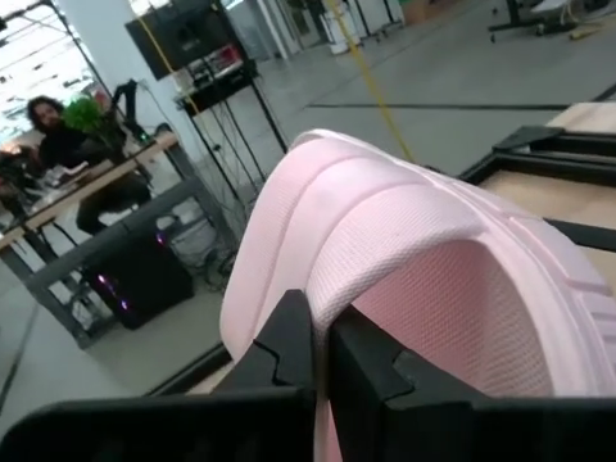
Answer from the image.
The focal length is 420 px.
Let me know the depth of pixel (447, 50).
about 4.29 m

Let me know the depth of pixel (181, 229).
about 2.72 m

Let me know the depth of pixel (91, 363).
about 2.27 m

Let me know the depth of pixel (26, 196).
about 2.46 m

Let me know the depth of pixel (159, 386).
about 0.46 m

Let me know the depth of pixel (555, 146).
about 0.54 m

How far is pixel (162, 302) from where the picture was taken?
about 2.40 m

